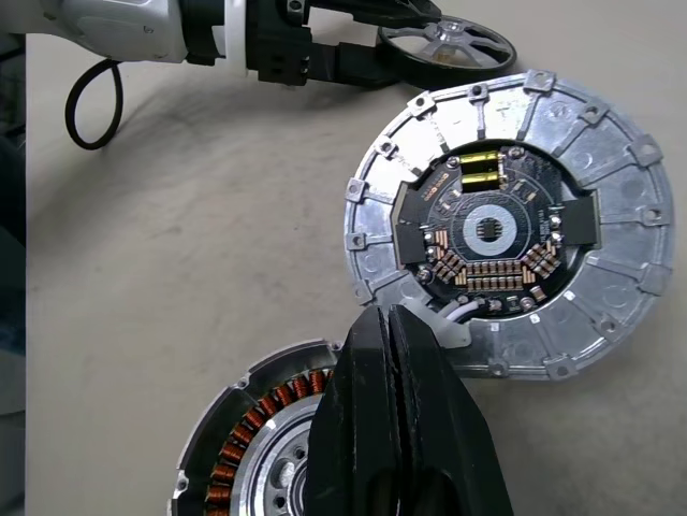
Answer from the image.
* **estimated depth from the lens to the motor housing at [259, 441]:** 5 in.
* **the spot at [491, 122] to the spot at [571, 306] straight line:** 2 in.
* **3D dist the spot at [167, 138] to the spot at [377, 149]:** 8 in.
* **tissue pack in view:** 0.
